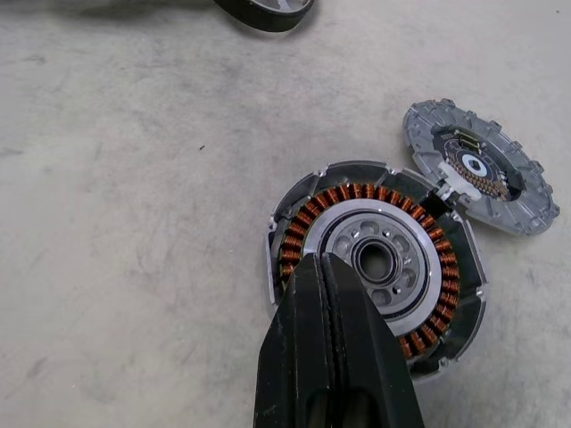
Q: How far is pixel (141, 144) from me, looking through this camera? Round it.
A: 15 cm
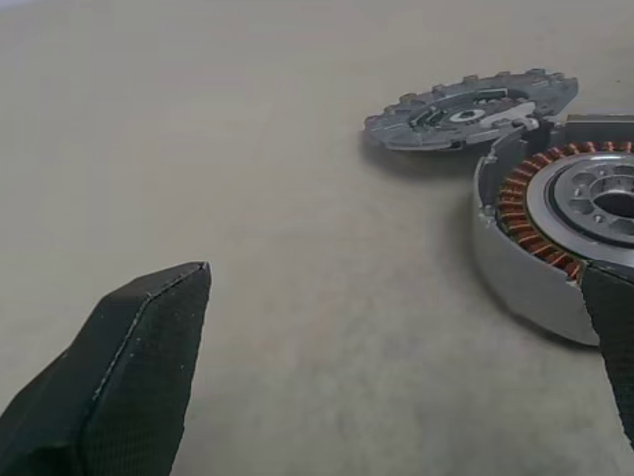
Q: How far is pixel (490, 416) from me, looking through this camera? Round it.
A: 12 cm
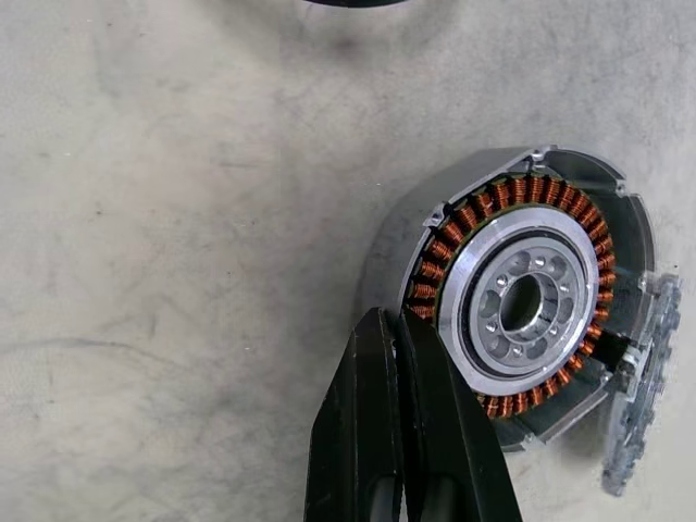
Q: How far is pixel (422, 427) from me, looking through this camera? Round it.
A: 7 cm
